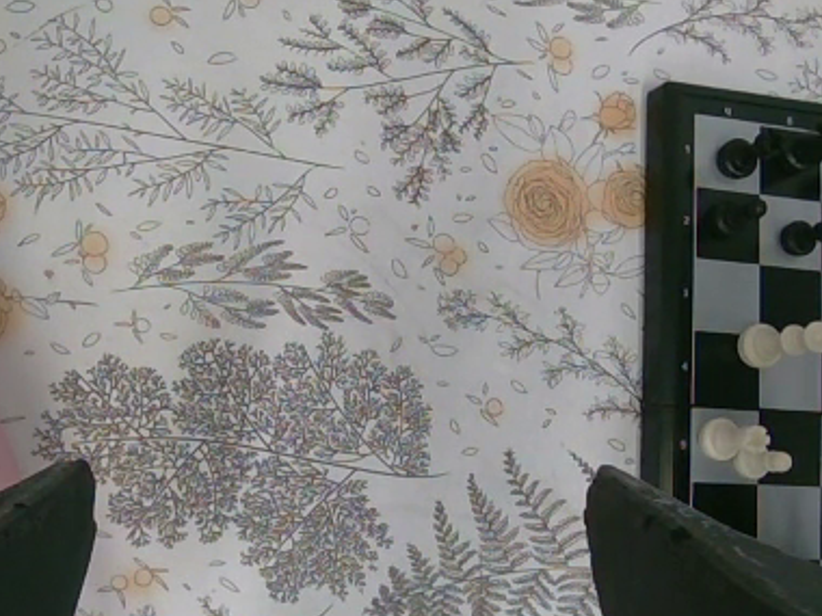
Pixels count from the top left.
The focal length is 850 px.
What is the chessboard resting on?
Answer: The chessboard is resting on a white cloth printed with flowers and leafy sprigs.
How far does the hand have to reach forward to get level with the small chequered black-bordered board seen at (x=663, y=325)? Tell me briefly.
Answer: Still 17 cm.
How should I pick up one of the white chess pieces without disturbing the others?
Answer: Grip it gently around its body and lift it straight up, taking care not to nudge the pieces beside it.
so is the small chequered black-bordered board seen at (x=663, y=325) left of the tool tip or what
Answer: No.
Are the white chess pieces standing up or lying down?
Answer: Lying on their sides
